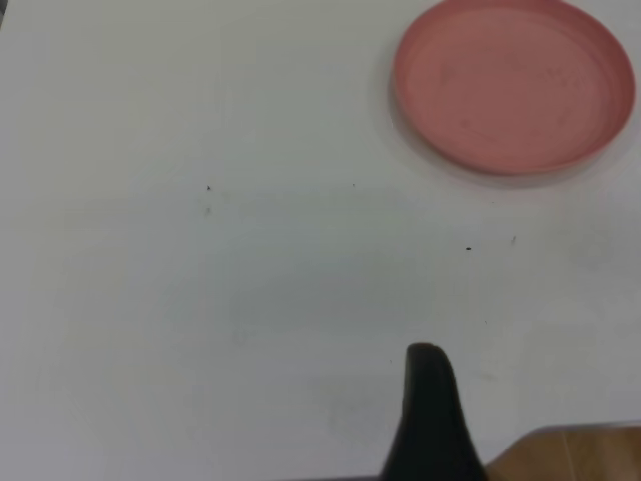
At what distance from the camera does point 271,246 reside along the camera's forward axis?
471 mm

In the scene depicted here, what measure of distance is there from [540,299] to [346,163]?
7.21 inches

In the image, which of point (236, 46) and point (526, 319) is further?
point (236, 46)

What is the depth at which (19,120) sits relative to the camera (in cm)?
52.8

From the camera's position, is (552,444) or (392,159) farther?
(392,159)

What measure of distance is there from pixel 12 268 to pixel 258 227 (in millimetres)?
187

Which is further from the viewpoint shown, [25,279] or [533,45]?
[533,45]

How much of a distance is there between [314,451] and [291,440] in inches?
0.66

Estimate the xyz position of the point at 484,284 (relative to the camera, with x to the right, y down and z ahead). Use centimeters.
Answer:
(11.6, 2.7, 45.3)

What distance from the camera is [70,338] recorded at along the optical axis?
0.443 metres

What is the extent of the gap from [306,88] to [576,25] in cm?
24.7

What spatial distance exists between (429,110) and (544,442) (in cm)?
27.5

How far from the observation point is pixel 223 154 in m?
0.508

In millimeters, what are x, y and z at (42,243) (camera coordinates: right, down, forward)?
(-219, -4, 477)

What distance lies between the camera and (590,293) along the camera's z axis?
17.66 inches

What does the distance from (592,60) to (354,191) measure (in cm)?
24.5

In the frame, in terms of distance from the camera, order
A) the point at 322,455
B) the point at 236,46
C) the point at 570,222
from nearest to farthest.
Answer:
the point at 322,455
the point at 570,222
the point at 236,46

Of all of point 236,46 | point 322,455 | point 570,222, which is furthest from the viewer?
point 236,46

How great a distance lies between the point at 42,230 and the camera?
0.481 meters

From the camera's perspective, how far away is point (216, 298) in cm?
45.4

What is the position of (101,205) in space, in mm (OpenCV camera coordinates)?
(-179, -33, 490)

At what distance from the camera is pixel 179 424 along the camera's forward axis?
415 mm

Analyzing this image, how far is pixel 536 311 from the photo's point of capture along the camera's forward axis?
1.455 ft
